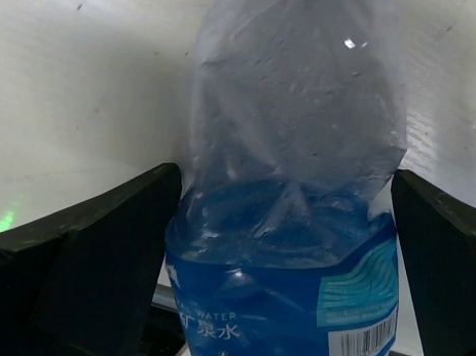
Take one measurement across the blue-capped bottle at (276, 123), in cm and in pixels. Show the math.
Actual size ≈ 7.6 cm
Edges: (189, 119), (405, 130)
Size in pixels = √((405 − 189)² + (130 − 119)²) = 216 px
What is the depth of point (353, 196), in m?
0.138
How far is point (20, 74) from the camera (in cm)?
12.6
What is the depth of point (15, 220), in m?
0.159
